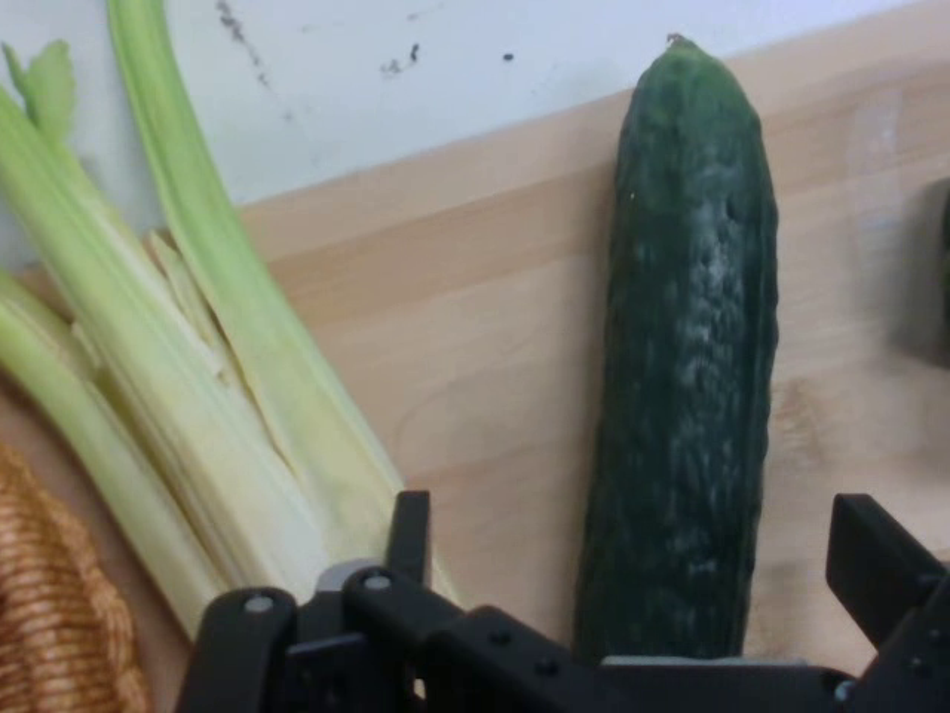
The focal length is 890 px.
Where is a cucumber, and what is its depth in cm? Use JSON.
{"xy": [690, 330], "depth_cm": 19.5}
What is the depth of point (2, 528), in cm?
17.0
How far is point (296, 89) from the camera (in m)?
0.287
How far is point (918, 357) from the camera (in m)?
0.224
